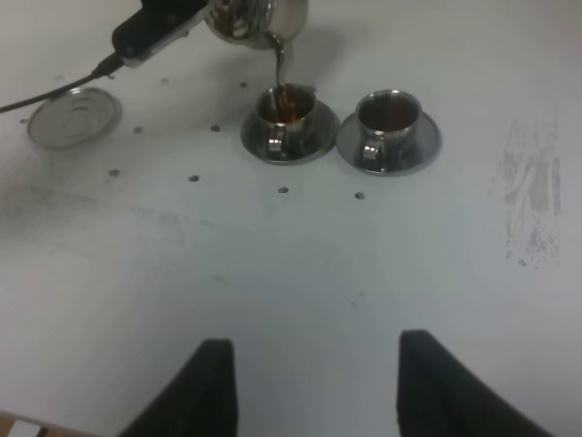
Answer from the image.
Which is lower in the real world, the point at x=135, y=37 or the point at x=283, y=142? the point at x=283, y=142
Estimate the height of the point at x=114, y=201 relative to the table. 0.0 cm
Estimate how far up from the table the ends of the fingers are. 24.9 cm
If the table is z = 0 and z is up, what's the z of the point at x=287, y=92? 3.7 cm
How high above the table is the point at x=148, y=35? 12.9 cm
